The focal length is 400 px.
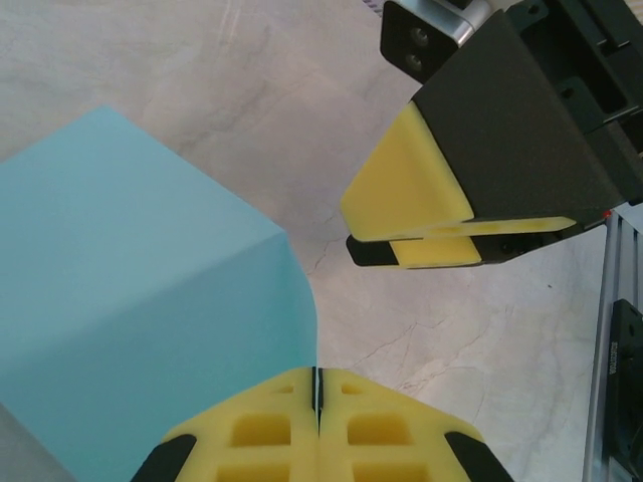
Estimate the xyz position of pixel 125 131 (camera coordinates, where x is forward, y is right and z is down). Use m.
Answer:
(0.257, -0.125, -0.073)

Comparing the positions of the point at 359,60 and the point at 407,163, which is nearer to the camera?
the point at 407,163

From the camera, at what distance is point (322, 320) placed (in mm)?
251

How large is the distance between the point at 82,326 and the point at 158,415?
5.5 centimetres

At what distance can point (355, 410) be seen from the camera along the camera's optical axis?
0.07m

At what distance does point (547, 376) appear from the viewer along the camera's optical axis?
32.0cm

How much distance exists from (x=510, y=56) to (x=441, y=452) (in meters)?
0.09

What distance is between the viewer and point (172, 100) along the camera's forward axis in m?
0.29

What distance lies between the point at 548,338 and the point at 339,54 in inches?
14.37

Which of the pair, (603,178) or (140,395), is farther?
(140,395)

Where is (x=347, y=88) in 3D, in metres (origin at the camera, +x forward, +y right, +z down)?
(0.417, 0.033, -0.163)

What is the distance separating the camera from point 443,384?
0.27 m

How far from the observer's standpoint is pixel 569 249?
45.4 centimetres

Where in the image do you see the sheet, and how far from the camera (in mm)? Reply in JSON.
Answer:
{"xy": [132, 271], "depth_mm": 211}

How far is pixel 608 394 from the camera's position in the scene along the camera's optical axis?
340 mm

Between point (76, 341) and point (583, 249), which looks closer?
point (76, 341)

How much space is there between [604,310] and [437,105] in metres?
0.43

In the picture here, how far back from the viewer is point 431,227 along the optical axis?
0.11m
